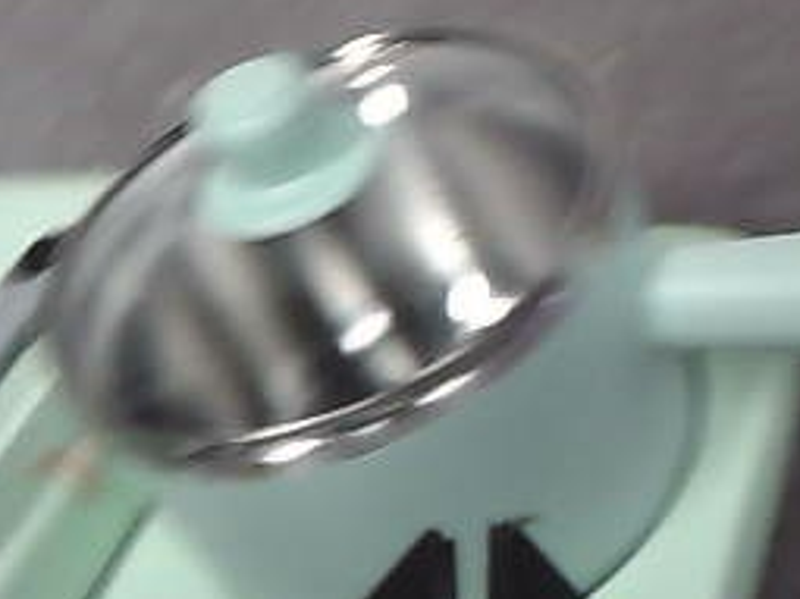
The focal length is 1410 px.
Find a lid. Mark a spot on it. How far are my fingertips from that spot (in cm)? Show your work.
Where the fingertips would meet: at (475, 577), depth ≈ 12.3 cm
Lid: at (359, 224), depth ≈ 34.8 cm
Forward = object depth - fingertip depth = 34.8 - 12.3 = 22.5 cm
Right of the fingertips ≈ -2.7 cm
Down from the fingertips ≈ -3.3 cm
Straight-line distance = √(forward² + right² + down²) = √(22.5² + (-2.7)² + (-3.3)²) = 22.9 cm
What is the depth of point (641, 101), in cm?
60.3
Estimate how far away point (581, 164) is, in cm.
34.0
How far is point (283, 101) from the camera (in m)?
0.338
